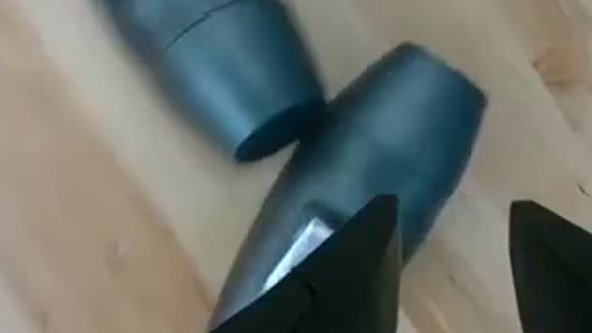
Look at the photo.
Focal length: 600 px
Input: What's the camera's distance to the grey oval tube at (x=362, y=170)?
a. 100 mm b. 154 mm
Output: b.
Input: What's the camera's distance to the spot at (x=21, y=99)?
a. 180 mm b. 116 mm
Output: a.
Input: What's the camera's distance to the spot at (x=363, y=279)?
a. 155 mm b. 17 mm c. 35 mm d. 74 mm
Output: d.
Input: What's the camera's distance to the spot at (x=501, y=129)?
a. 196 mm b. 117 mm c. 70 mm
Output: a.
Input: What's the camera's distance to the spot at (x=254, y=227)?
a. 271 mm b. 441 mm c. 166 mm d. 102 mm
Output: c.
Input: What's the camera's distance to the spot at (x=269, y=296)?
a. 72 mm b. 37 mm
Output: a.
